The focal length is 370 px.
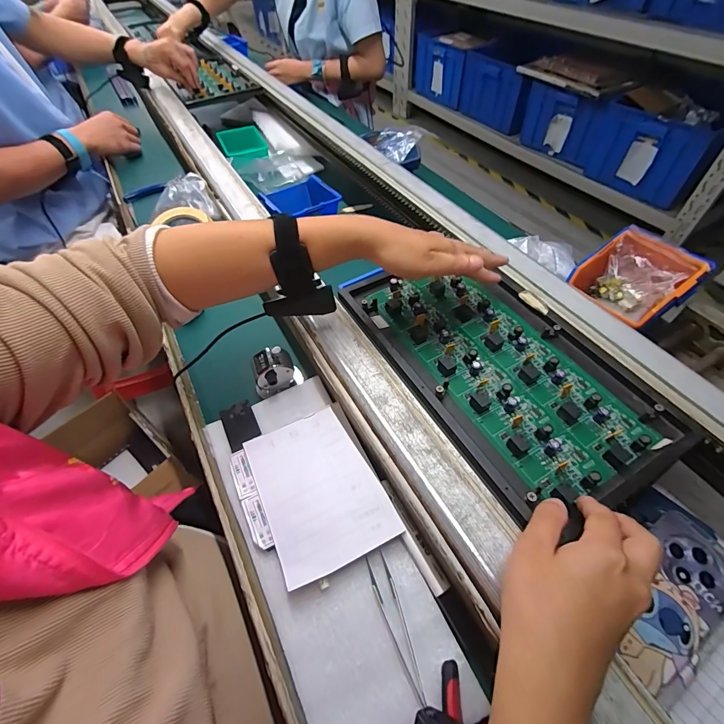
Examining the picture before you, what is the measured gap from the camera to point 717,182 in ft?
4.959

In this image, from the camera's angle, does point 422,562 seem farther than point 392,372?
No

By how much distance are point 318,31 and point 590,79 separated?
1434mm

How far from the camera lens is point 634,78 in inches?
68.24

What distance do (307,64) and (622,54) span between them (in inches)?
60.75

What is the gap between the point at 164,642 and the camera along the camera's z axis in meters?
0.262

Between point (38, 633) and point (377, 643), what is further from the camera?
point (377, 643)

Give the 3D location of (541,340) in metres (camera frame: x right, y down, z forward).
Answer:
(0.196, -0.023, 0.407)

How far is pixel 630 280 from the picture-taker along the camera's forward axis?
1.744 feet

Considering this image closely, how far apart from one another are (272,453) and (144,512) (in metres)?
0.115

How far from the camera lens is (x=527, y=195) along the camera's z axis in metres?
2.283

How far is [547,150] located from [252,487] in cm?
249.6

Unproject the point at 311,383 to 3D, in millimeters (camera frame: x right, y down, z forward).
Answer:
(-57, 24, 425)

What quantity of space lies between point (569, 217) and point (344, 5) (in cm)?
165.0

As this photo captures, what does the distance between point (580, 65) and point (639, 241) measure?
2016mm

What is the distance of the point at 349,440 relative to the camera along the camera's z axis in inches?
14.77

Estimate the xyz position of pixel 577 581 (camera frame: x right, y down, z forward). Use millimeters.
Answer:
(116, 119, 202)

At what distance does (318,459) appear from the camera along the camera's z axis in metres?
0.365

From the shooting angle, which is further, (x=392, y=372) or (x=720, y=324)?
(x=720, y=324)

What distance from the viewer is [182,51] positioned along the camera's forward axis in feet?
2.969

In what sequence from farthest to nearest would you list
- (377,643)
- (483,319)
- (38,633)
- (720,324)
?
(720,324), (483,319), (377,643), (38,633)

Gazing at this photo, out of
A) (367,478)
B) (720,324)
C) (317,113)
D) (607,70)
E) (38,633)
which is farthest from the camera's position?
(607,70)

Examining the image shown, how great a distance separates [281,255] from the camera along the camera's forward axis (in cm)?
33.6
